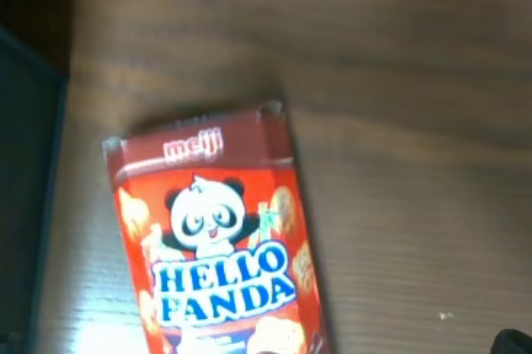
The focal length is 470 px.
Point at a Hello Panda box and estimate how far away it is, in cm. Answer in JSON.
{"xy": [202, 174], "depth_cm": 18.8}
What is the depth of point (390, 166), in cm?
23.4
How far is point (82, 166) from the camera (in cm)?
22.8
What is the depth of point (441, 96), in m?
0.235
